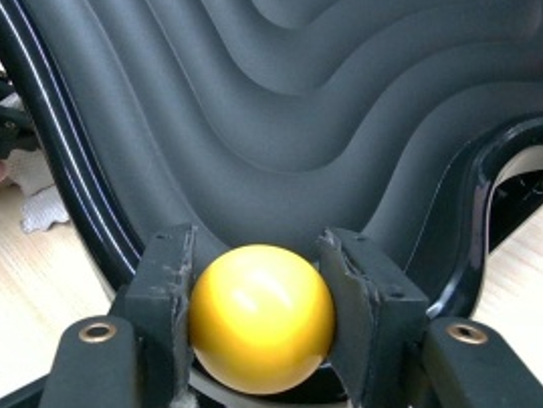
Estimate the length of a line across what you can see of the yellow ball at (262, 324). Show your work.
Real size ≈ 3.1 cm
Edge pixels: (262, 245), (262, 394)
Size in pixels = 394 - 245 = 149 px
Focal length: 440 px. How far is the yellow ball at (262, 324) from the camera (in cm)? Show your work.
Depth = focal length · real size / size in pixels = 440 · 3.1 / 149 = 9.2 cm
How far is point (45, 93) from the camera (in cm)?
12.9
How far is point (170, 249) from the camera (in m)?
0.09
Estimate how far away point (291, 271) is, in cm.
9.2
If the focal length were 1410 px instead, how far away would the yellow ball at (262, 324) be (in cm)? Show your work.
Depth = focal length · real size / size in pixels = 1410 · 3.1 / 149 = 29.3 cm
